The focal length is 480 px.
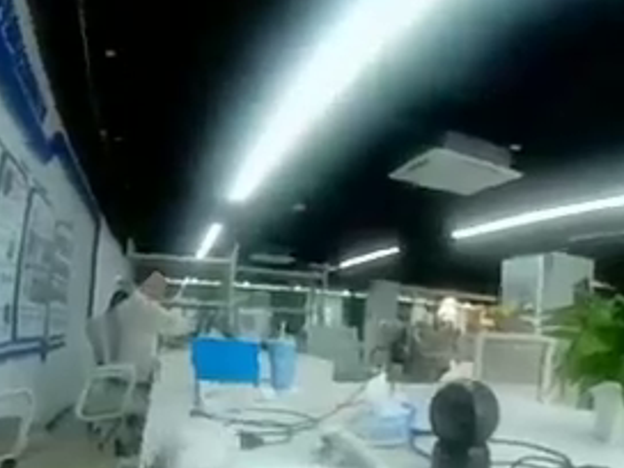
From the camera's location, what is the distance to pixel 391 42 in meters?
2.903

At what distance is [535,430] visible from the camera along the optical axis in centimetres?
90.3

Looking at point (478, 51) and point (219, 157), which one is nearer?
point (478, 51)

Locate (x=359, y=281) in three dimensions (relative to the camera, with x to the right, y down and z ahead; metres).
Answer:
(0.561, 0.559, 5.728)

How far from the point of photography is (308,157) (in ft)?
15.200

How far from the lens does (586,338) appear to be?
2.541 feet

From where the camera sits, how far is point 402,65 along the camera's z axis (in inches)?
121.97

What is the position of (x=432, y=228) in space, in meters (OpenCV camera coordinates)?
(1.406, -0.075, 5.643)

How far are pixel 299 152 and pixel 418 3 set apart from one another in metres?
2.282

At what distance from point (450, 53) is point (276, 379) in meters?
2.317

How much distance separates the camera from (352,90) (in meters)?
3.509

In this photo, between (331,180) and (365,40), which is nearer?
(365,40)

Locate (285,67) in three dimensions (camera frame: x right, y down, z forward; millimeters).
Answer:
(-255, -1157, 3277)

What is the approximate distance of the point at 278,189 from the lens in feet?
17.853

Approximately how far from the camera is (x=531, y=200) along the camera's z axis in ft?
14.818

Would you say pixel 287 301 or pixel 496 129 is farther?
pixel 287 301

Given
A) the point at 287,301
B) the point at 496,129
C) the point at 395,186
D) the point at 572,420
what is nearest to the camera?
the point at 572,420

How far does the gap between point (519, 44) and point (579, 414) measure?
2.281m

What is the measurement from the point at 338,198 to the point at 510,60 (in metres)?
2.923

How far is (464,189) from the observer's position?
4.530 meters

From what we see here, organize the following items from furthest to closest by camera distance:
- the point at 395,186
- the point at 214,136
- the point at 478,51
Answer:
the point at 395,186 → the point at 214,136 → the point at 478,51

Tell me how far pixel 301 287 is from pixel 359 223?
1.018 m

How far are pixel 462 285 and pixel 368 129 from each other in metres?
2.572
